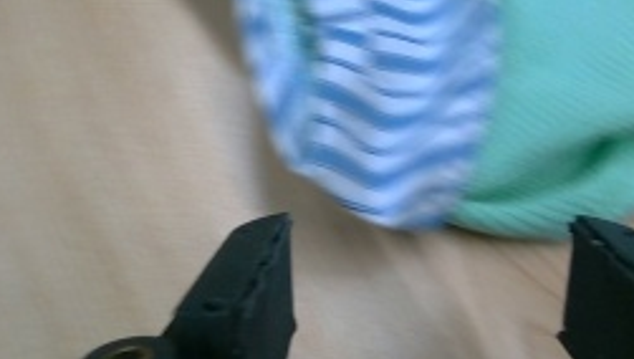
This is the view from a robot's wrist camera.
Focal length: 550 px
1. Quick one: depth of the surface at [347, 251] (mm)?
about 139 millimetres
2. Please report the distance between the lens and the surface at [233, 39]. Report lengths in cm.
about 17 centimetres
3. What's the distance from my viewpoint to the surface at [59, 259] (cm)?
about 13 centimetres
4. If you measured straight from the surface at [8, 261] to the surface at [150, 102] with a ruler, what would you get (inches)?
about 2 inches
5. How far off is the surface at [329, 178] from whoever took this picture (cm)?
about 11 centimetres
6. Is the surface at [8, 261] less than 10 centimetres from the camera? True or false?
false
